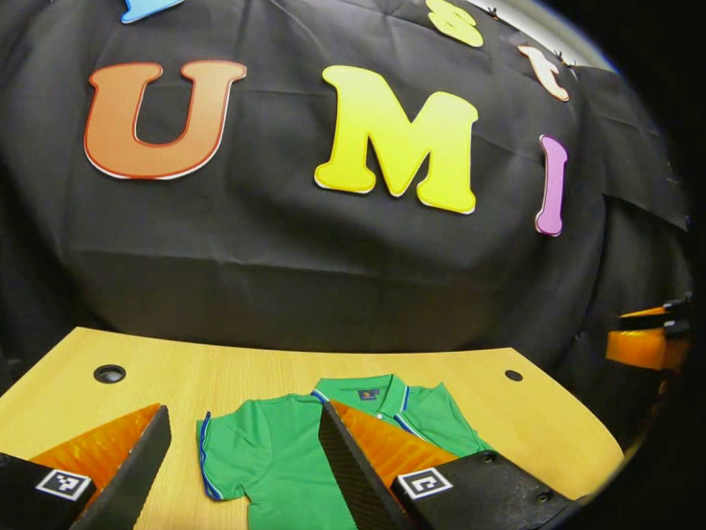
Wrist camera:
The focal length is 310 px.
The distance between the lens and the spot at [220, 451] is 27 cm.
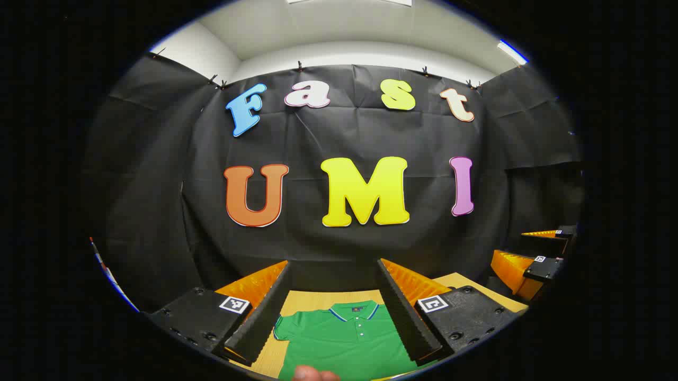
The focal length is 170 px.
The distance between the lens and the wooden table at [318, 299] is 55 cm.
